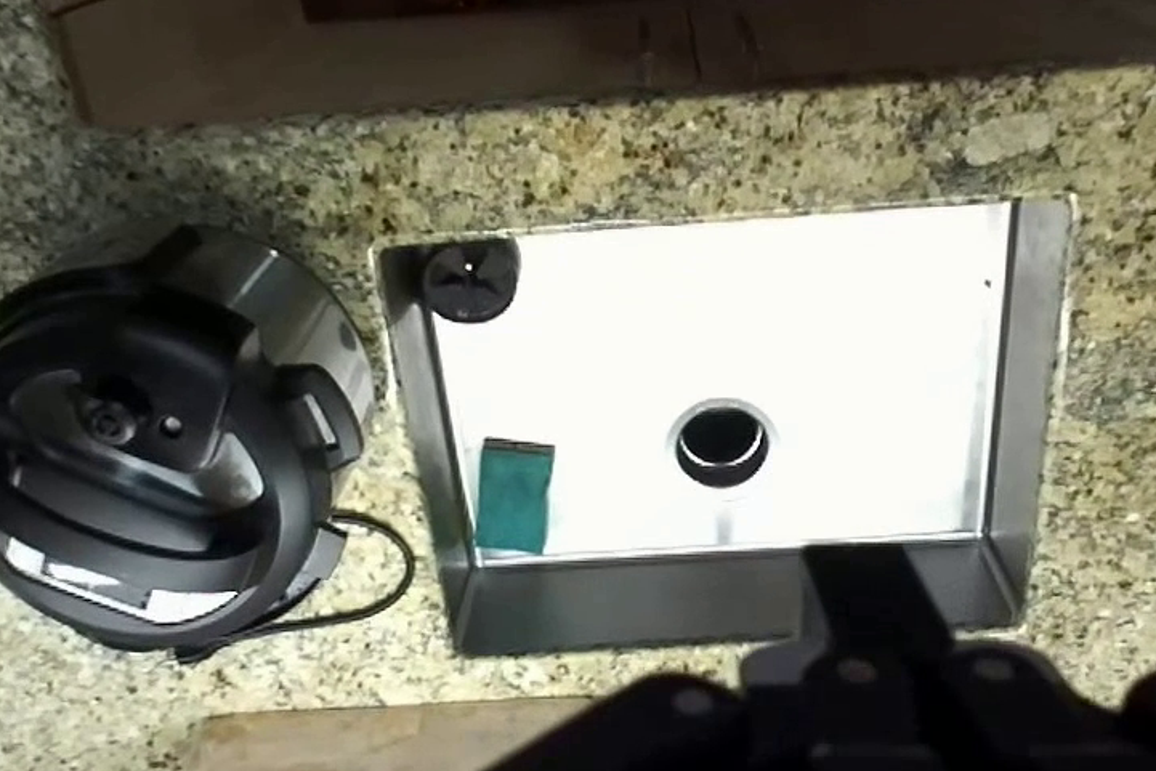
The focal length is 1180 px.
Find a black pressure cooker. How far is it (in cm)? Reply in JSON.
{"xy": [149, 419], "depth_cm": 66.1}
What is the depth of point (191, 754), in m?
1.01
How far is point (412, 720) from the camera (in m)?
1.04
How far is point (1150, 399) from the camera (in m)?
0.94
